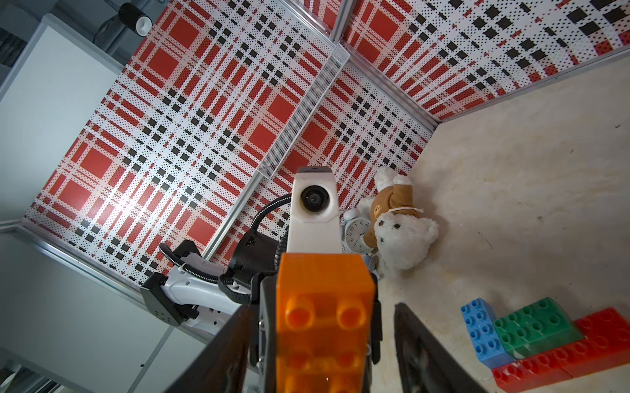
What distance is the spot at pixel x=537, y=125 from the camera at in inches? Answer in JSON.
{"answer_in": 16.2}
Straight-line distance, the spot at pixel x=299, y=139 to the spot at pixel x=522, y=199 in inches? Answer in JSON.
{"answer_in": 23.9}
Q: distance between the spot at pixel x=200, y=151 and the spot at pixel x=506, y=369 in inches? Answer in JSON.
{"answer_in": 32.1}
